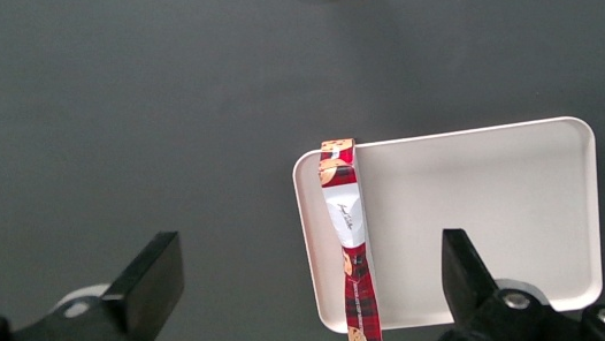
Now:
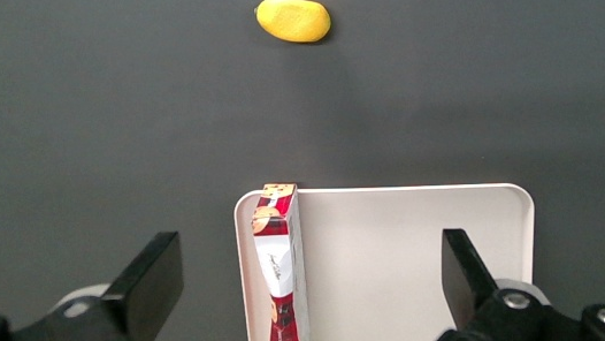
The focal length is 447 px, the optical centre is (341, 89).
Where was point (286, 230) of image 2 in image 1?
[355, 178]
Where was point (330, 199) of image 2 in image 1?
[388, 151]
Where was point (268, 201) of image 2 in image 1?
[330, 154]
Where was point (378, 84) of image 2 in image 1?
[427, 29]
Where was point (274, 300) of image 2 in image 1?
[347, 251]
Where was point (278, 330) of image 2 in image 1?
[354, 282]
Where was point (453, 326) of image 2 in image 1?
[522, 269]
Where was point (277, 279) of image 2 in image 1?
[349, 229]
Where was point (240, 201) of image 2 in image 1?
[298, 162]
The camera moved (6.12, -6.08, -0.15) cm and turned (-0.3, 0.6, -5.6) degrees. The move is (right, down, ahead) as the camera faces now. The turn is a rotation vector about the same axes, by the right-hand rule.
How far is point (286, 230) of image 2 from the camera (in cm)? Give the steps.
Match in image 1: (355, 178)
Lens distortion: small
With the camera's turn undone = (355, 178) rotated by (0.3, -0.6, 5.6) degrees = (342, 176)
Shift in x = 342 - 286 = 56 px
Pixels from centre = 342 - 341 = 1 px
Depth = (focal length * move right - pixels from centre * move ahead) / shift = (447 * 6.12 - 1 * (-0.15)) / 56 = (2735.64 - (-0.15)) / 56 = 2735.79 / 56 = 48.9 cm
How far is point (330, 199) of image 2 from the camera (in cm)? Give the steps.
Match in image 1: (388, 151)
Lens distortion: small
With the camera's turn undone = (388, 151) rotated by (0.3, -0.6, 5.6) degrees = (377, 153)
Shift in x = 377 - 330 = 47 px
Pixels from centre = 377 - 341 = 36 px
Depth = (focal length * move right - pixels from centre * move ahead) / shift = (447 * 6.12 - 36 * (-0.15)) / 47 = (2735.64 - (-5.4)) / 47 = 2741.04 / 47 = 58.3 cm
